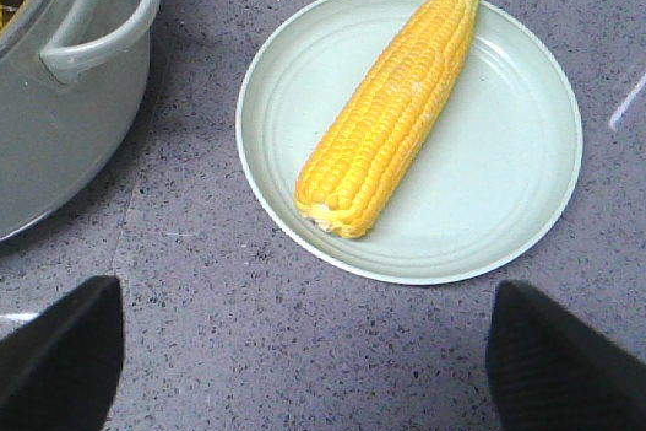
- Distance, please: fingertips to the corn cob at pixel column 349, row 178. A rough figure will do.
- The distance from the fingertips to the corn cob at pixel column 349, row 178 is 19 cm.
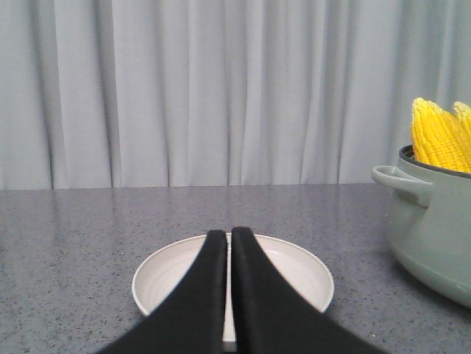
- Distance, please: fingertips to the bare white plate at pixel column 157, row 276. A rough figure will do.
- The distance from the fingertips to the bare white plate at pixel column 157, row 276 is 29 cm.
